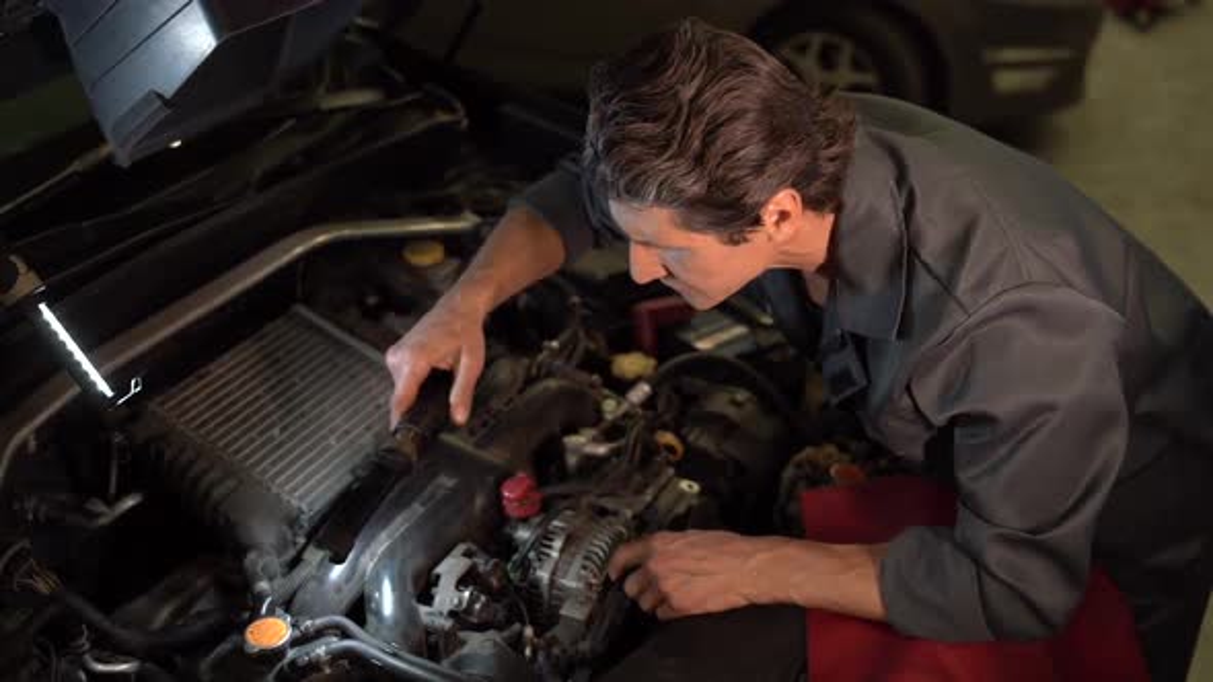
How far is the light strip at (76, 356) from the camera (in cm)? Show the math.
Opposite edges: (36, 305), (109, 400)
Actual span: about 17.5 cm
Span in pixels = sqrt((109 - 36)^2 + (400 - 305)^2) = 120 px
Focal length: about 1080 px
Distance from the camera = focal length * actual span / span in pixels = 1080 * 17.5 / 120 = 157.5 cm
